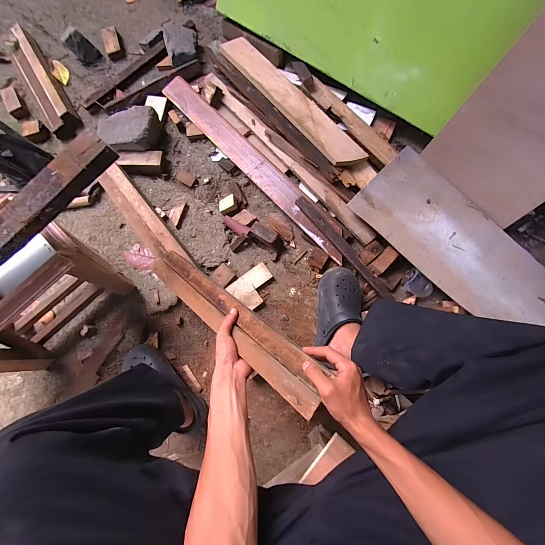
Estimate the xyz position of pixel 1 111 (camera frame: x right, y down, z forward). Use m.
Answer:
(-1.042, -0.621, 1.079)

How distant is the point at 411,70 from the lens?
0.816 meters

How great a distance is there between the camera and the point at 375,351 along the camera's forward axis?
2.052ft

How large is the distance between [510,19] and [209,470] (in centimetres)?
112.5

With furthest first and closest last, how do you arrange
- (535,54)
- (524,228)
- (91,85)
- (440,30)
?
(91,85), (524,228), (440,30), (535,54)

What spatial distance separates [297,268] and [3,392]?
92.6cm

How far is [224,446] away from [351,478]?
20.0cm

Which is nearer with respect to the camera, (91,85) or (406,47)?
(406,47)

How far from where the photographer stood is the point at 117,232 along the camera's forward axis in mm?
922

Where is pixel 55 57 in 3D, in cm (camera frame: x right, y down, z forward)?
(-87.7, -87.0, 113.4)

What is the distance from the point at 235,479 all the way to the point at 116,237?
81.5 centimetres

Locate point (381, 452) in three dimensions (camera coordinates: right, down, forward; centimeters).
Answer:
(14.2, 23.4, 36.5)

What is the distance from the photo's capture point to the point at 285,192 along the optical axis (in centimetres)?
88.1

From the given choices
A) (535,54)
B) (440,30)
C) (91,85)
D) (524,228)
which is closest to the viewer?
(535,54)

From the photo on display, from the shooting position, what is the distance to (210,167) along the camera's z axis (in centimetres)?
96.8

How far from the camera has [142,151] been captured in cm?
92.8

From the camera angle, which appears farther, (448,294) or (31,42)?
(31,42)

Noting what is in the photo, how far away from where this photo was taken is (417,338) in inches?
21.73

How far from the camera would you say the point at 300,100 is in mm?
879

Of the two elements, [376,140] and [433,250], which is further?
[376,140]

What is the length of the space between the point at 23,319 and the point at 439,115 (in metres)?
1.325

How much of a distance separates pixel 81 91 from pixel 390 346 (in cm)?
140.6

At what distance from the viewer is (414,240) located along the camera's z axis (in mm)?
791
